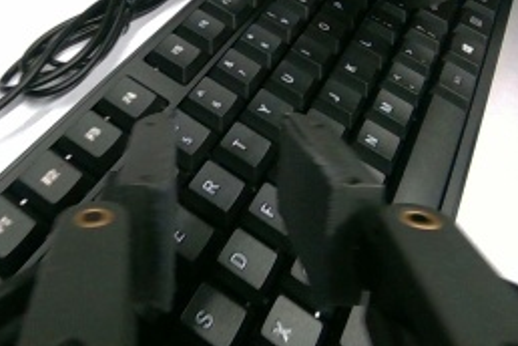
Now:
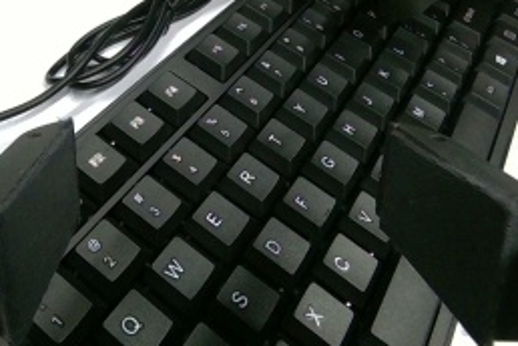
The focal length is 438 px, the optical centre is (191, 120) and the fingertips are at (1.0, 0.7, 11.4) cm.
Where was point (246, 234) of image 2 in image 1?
[210, 248]
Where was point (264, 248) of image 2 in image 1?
[229, 262]
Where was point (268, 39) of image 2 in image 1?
[231, 36]
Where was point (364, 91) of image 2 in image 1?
[330, 88]
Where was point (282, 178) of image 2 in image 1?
[247, 185]
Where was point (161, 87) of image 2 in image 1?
[119, 94]
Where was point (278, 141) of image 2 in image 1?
[242, 146]
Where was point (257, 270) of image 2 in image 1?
[223, 285]
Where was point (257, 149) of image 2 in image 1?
[221, 156]
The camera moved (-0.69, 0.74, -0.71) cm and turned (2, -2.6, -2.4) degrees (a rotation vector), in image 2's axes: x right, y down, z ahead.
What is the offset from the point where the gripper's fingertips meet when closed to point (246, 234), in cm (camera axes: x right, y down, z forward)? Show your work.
In image 1: (210, 248)
Lens distortion: small
With the camera's turn undone = (210, 248) rotated by (-2, 2.6, 2.4) degrees = (224, 266)
Parallax in y = 266 - 234 = 32 px
Pixels from centre = 266 - 120 = 146 px
Depth = (focal length · move down - pixels from centre · move ahead) / parallax = (438 · 0.74 - 146 · (-0.71)) / 32 = (324.12 - (-103.66)) / 32 = 427.78 / 32 = 13.4 cm
Right of the camera = (x - centre x) · depth / focal length = (246 - 191) · 13.4 / 438 = 1.7 cm
Down from the camera = (y - centre y) · depth / focal length = (234 - 120) · 13.4 / 438 = 3.5 cm
From the fingertips = (right, down, depth) - fingertips = (1.7, 3.5, 13.4) - (1.0, 0.7, 11.4) = (0.7, 2.8, 2.0) cm
Would the fingertips close on that exact spot? no
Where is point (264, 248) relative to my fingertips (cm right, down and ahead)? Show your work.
In image 1: (229, 262)
Lens distortion: small
With the camera's turn undone = (229, 262) rotated by (-2, 2.6, 2.4) degrees = (243, 282)
Parallax in y = 282 - 248 = 34 px
Pixels from centre = 282 - 120 = 162 px
Depth = (focal length · move down - pixels from centre · move ahead) / parallax = (438 · 0.74 - 162 · (-0.71)) / 34 = (324.12 - (-115.02)) / 34 = 439.14 / 34 = 12.9 cm
Right of the camera = (x - centre x) · depth / focal length = (264 - 191) · 12.9 / 438 = 2.1 cm
Down from the camera = (y - centre y) · depth / focal length = (248 - 120) · 12.9 / 438 = 3.8 cm
From the fingertips = (right, down, depth) - fingertips = (2.1, 3.8, 12.9) - (1.0, 0.7, 11.4) = (1.1, 3.1, 1.5) cm
Would the fingertips close on that exact spot? no
